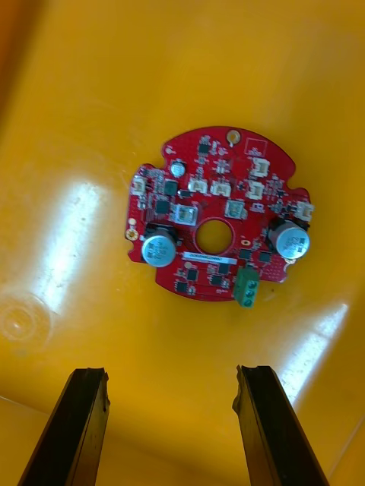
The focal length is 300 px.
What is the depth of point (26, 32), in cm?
14.6
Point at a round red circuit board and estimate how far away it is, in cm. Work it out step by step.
Position in the image: (217, 217)
Endpoints: (128, 200), (309, 228)
Span in the image = sqrt((309 - 128)^2 + (228 - 200)^2) = 183 px
Real span: about 8.9 cm
Depth = focal length * real span / span in the image = 300 * 8.9 / 183 = 14.6 cm
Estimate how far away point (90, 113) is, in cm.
15.2
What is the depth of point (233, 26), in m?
0.147
